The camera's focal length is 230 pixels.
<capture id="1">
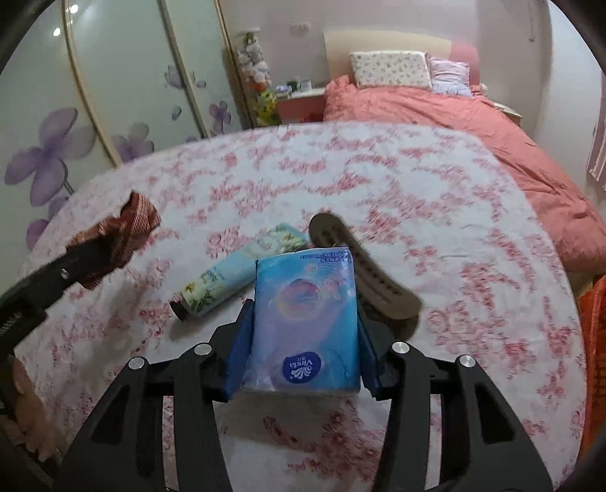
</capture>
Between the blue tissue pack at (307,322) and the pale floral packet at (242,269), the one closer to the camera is the blue tissue pack.
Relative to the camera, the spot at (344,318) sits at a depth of 10 centimeters.
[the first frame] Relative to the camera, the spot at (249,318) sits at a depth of 10 centimeters.
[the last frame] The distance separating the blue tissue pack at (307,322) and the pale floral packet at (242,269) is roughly 8 centimeters.
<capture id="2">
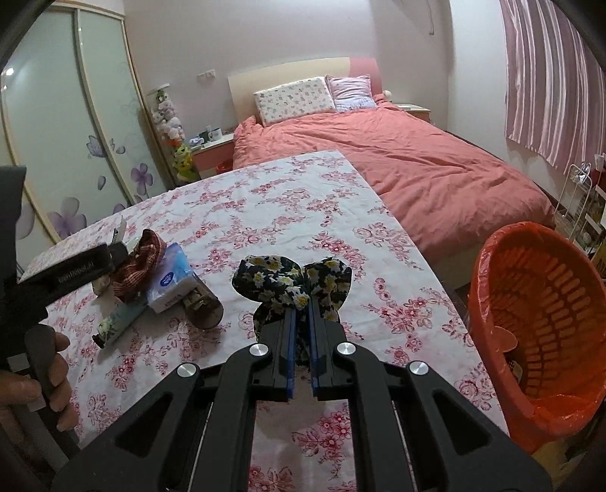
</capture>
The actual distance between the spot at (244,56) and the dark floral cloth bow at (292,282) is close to 233 centimeters.
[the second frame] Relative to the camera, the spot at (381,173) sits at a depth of 87 centimeters.
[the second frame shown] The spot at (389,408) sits 5 centimeters from the camera.
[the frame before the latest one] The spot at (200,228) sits 22 centimeters from the camera.
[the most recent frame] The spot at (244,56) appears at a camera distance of 155 centimeters.
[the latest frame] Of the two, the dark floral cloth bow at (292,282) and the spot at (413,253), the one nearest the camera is the dark floral cloth bow at (292,282).
